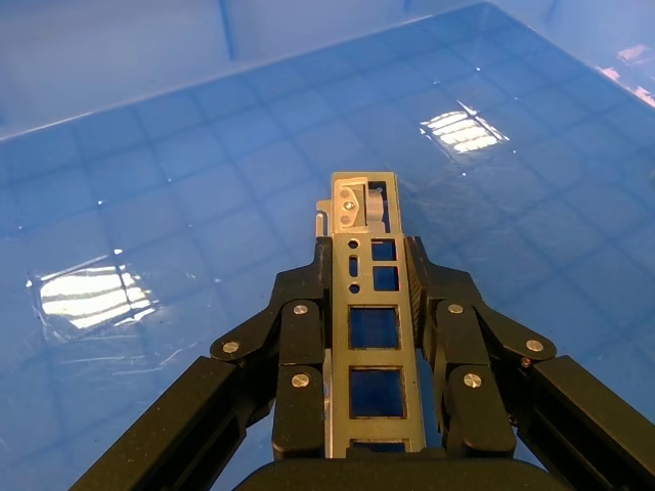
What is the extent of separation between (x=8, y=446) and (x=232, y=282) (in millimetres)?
92

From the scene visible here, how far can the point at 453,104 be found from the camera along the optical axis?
25.1cm

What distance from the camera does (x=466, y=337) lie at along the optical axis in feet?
0.347

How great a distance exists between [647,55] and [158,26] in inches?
10.45

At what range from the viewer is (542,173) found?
0.714ft

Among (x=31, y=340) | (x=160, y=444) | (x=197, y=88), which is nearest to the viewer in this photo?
(x=160, y=444)

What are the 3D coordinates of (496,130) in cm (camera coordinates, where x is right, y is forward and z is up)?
(9.2, 23.8, 6.2)

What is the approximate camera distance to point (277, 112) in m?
0.251

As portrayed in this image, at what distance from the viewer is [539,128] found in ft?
0.778

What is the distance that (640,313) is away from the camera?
171mm

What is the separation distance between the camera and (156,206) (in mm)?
211

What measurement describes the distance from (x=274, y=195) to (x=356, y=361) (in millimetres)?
105

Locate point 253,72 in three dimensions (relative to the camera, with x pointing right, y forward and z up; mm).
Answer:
(-45, 273, 105)

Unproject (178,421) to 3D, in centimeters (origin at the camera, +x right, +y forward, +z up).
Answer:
(-2.8, 8.4, -3.3)

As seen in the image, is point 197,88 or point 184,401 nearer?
point 184,401

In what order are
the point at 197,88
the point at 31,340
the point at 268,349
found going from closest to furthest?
1. the point at 268,349
2. the point at 31,340
3. the point at 197,88

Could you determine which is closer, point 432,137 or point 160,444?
point 160,444

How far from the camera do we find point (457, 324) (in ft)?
0.364

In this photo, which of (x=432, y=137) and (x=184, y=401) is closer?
(x=184, y=401)

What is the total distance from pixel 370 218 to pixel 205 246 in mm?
75

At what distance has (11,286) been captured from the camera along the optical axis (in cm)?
18.7

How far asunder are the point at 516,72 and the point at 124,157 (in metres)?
0.231

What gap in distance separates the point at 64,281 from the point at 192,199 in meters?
0.064
